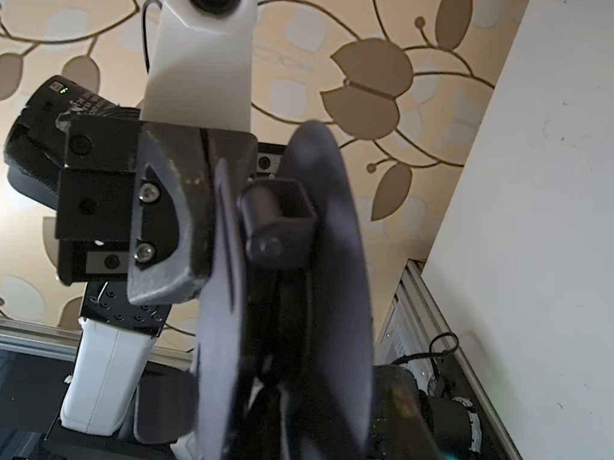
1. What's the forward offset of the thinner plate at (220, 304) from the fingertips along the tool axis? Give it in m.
0.011
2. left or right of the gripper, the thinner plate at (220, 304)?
left
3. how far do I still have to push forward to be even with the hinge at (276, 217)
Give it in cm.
1.1
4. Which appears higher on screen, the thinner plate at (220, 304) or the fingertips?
the thinner plate at (220, 304)
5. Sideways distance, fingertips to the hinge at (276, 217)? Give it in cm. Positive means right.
-1.2
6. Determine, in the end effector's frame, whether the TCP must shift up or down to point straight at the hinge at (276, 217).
up
